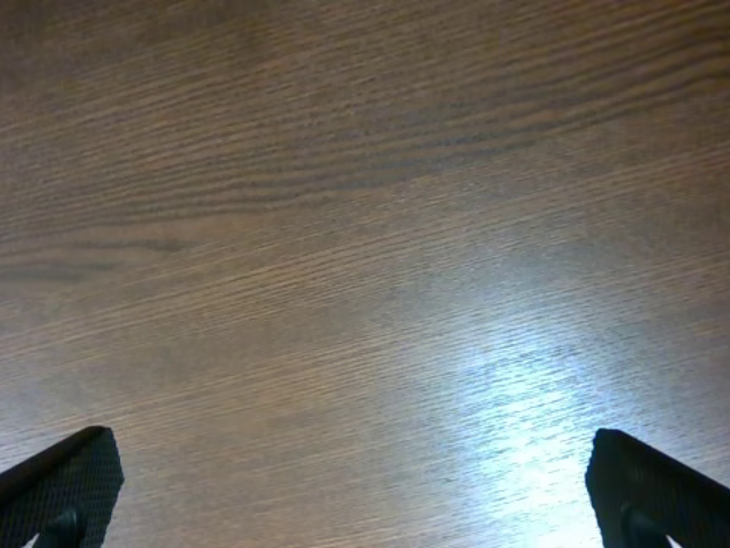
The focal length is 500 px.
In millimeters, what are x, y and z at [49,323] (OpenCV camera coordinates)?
(-156, 24, 237)

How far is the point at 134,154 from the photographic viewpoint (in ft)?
0.712

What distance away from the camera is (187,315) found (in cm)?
23.9

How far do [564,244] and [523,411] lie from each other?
0.091m

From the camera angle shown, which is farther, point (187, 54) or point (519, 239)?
point (519, 239)

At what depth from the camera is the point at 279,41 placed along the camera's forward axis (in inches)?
8.18

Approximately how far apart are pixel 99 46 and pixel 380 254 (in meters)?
0.152

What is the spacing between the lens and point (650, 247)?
9.47 inches

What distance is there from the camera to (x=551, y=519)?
283 mm

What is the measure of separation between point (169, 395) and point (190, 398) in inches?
0.43

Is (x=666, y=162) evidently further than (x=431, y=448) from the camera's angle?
No

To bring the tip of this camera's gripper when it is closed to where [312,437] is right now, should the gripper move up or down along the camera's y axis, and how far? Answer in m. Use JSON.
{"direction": "down", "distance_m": 0.052}

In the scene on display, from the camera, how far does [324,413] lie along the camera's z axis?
257 mm

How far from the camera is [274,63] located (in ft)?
0.688

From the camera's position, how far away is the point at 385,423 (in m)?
0.261

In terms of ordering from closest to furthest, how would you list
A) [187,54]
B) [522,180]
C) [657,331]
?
[187,54] < [522,180] < [657,331]

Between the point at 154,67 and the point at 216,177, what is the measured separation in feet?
0.172

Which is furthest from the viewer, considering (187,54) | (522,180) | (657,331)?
(657,331)

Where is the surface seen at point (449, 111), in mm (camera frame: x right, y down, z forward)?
(37, -72, 219)

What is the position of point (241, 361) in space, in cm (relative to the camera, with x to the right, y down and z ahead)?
(-6.2, 4.4, 24.7)

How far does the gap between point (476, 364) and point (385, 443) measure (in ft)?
0.213

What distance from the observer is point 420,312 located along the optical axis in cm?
24.4

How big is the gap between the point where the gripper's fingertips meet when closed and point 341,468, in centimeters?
18.6

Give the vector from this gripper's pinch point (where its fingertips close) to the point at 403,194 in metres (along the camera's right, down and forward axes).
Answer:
(0.021, -0.071, 0.133)

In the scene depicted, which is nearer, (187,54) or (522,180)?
(187,54)

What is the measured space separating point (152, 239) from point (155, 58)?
3.13 inches

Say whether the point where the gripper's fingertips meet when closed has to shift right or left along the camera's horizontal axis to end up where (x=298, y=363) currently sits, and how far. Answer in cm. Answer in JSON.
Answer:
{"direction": "left", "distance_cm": 3.0}
